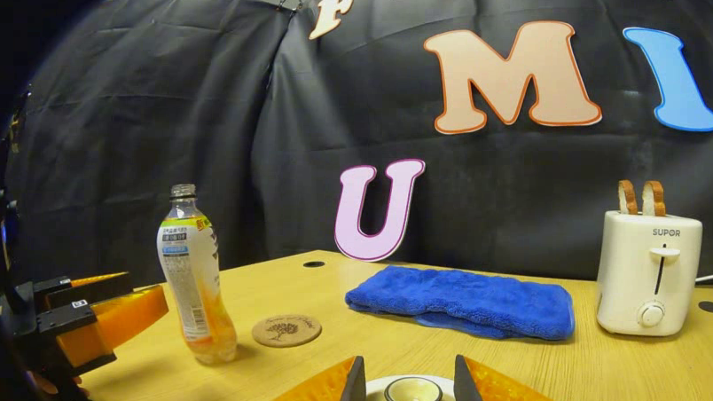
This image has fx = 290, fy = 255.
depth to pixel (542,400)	6.5 cm
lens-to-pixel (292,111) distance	108.2 cm
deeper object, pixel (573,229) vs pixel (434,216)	pixel (434,216)
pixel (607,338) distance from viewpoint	20.1 cm
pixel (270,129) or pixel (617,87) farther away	pixel (270,129)
